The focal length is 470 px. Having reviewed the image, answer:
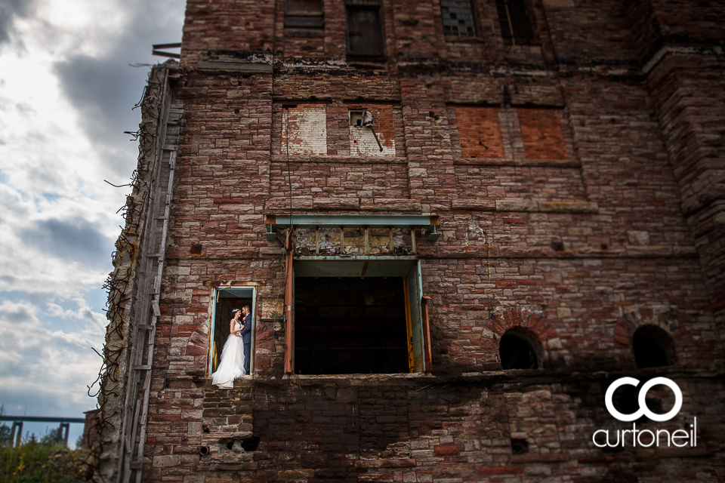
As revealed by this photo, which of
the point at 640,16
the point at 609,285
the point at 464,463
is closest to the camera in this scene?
the point at 464,463

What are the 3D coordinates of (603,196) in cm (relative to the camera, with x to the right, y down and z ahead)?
(469, -88, 923)

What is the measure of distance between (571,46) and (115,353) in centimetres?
1091

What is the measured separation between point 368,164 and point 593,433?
19.8 ft

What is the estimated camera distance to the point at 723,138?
9047 mm

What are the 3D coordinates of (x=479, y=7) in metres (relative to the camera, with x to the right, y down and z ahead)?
(2.71, -5.45, 11.00)

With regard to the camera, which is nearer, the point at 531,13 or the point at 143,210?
the point at 143,210

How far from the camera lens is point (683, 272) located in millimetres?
8781

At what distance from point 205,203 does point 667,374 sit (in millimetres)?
8564

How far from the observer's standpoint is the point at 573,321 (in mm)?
8320

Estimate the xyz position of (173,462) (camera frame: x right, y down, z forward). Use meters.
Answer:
(-2.81, 3.28, 7.03)

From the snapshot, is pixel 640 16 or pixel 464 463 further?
pixel 640 16

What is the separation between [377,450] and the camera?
7195 millimetres

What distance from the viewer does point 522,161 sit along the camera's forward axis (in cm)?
940

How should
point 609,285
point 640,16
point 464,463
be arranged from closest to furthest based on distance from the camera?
point 464,463, point 609,285, point 640,16

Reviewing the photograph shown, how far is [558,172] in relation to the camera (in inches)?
372

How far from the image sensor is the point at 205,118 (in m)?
9.30

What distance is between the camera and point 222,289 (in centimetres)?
812

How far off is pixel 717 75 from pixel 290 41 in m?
8.87

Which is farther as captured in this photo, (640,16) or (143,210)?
(640,16)

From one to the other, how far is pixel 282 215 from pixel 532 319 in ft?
15.3

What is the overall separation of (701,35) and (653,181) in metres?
3.51

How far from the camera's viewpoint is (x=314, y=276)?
8.76 m
